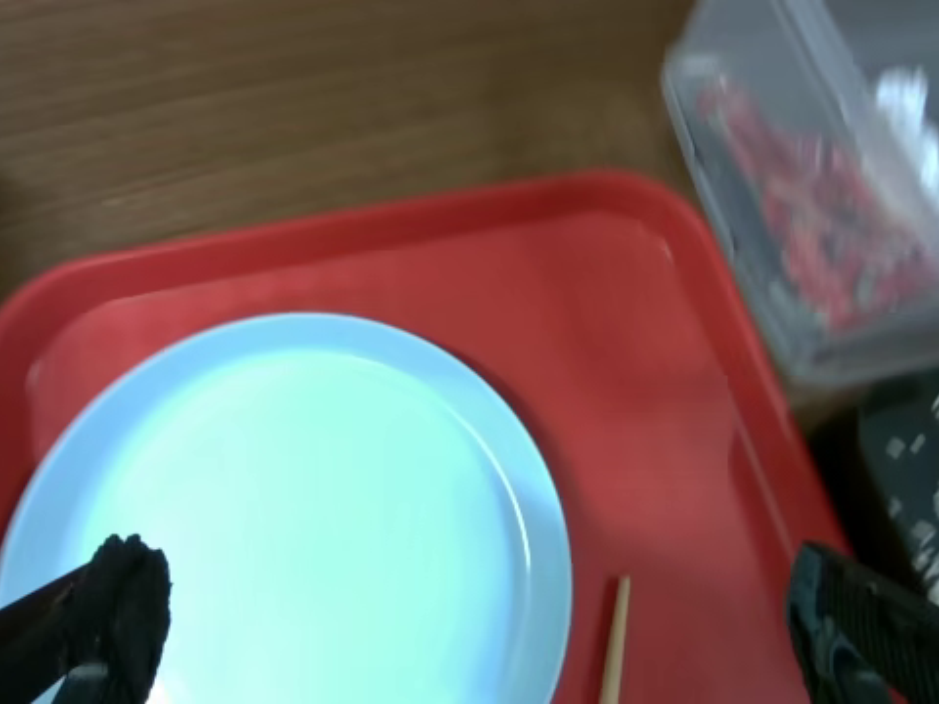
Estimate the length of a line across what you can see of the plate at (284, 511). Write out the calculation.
Physical size ≈ 18.6 cm
Edges: (18, 508), (560, 508)
Size in pixels = 560 - 18 = 542 px
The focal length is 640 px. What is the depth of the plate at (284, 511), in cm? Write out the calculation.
Distance = focal length × physical size / size in pixels = 640 × 18.6 / 542 = 22.0 cm
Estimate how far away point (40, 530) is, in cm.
21.2
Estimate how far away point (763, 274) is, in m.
0.282
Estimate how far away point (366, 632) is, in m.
0.220
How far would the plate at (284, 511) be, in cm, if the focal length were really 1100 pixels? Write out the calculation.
Distance = focal length × physical size / size in pixels = 1100 × 18.6 / 542 = 37.7 cm
